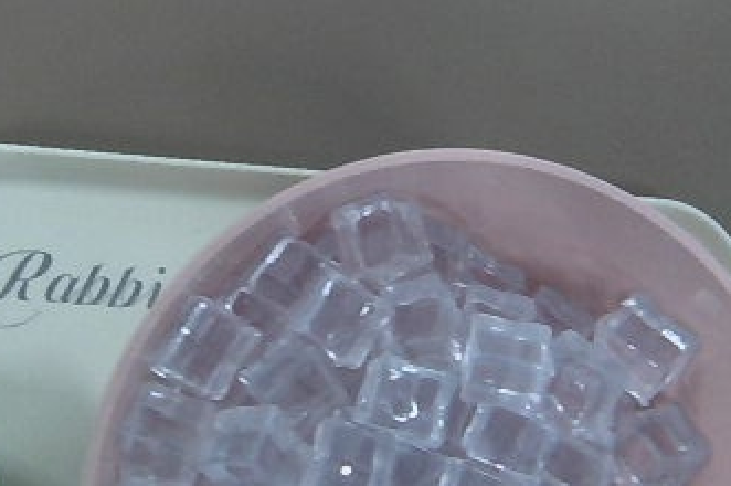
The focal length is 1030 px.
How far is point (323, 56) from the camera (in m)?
0.380
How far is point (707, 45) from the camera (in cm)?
39.3
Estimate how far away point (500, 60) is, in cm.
38.5
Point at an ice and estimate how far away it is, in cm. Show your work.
Position in the image: (213, 343)
Edge pixels: (182, 384), (228, 312)
Size in pixels = sqrt((228 - 182)**2 + (384 - 312)**2) = 85 px
Real size ~ 2.4 cm
Depth = focal length * real size / size in pixels = 1030 * 2.4 / 85 = 29.1 cm
